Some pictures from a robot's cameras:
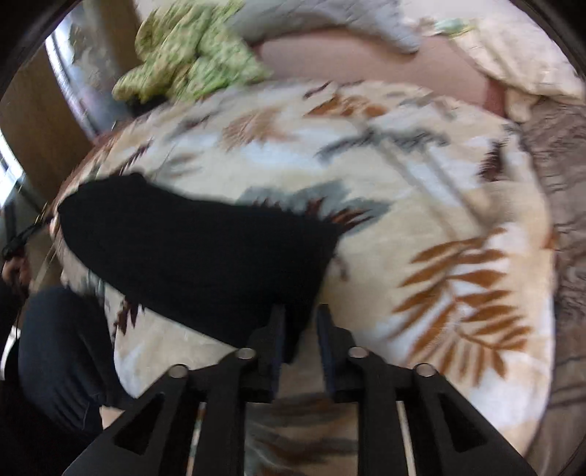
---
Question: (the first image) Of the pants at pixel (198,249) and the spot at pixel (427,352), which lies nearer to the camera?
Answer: the spot at pixel (427,352)

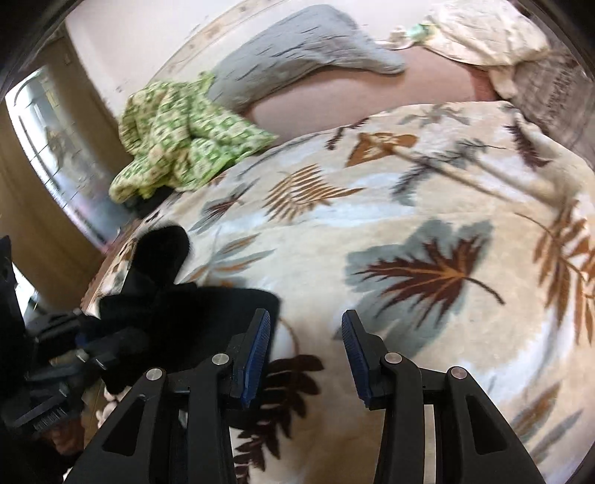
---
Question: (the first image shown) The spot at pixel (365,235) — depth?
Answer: 0.185 metres

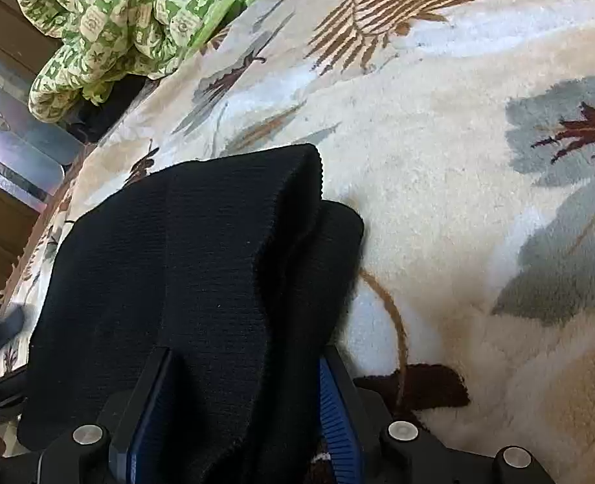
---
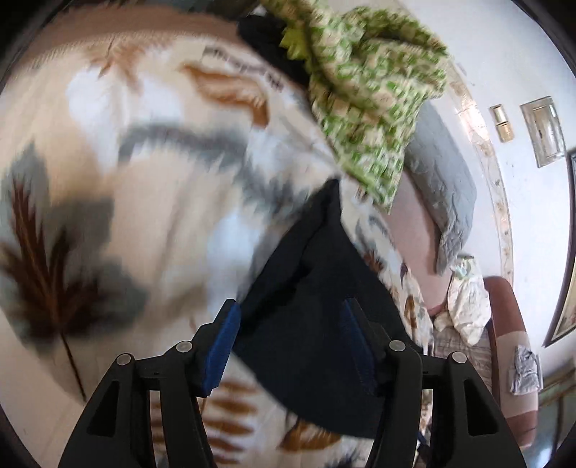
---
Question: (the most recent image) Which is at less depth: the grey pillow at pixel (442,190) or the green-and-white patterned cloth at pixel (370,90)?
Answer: the green-and-white patterned cloth

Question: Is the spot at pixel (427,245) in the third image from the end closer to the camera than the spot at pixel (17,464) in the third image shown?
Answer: no

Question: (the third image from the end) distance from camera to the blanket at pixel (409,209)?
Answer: 0.231 metres

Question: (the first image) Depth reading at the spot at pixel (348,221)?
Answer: 0.196 metres

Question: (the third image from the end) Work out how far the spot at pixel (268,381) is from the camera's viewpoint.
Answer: 0.165 metres

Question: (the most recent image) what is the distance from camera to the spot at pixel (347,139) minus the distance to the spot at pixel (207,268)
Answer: 0.336 metres

